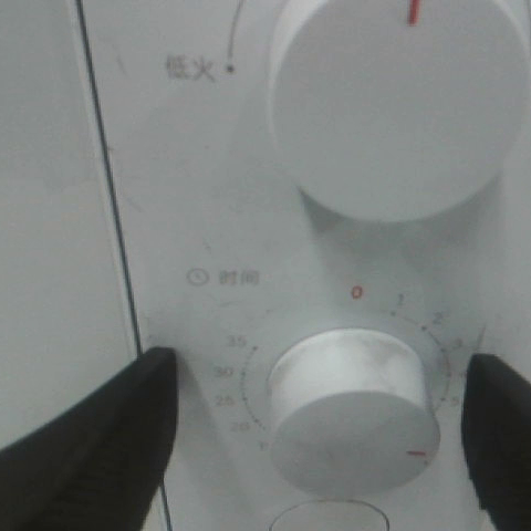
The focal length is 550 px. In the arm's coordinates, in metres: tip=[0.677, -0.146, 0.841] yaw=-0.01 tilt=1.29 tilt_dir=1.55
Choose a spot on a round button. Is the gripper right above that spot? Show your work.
Round button: at (315, 514)
Where the gripper would land: (327, 389)
Error right in the image ≈ 0.000 m
Error up in the image ≈ 0.003 m
Image right, in the arm's axes = (cos(yaw), sin(yaw)) = (cos(-0.01), sin(-0.01)) = (1.000, -0.010)
Image up, in the arm's axes = (-sin(yaw), cos(yaw)) = (0.010, 1.000)
Move = error right × image right + error up × image up = 0.000 × (1.000, -0.010) + 0.003 × (0.010, 1.000) = (0.000, 0.003) m
Target = tip + move = (0.677, -0.146) + (0.000, 0.003) = (0.677, -0.143) m
Distance to move = √(0.000² + 0.003²) = 0.003 m
Lined up (within 0.02 m)? 0.003 < 0.02, so yes
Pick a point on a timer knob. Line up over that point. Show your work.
Timer knob: at (354, 423)
Where the gripper would land: (327, 389)
Error right in the image ≈ 0.005 m
Error up in the image ≈ -0.008 m
Image right, in the arm's axes = (cos(yaw), sin(yaw)) = (cos(-0.01), sin(-0.01)) = (1.000, -0.010)
Image up, in the arm's axes = (-sin(yaw), cos(yaw)) = (0.010, 1.000)
Move = error right × image right + error up × image up = 0.005 × (1.000, -0.010) + (-0.008) × (0.010, 1.000) = (0.005, -0.008) m
Target = tip + move = (0.677, -0.146) + (0.005, -0.008) = (0.682, -0.154) m
Distance to move = √(0.005² + (-0.008)²) = 0.009 m
Lined up before the move (within 0.02 m)? 0.009 < 0.02, so yes
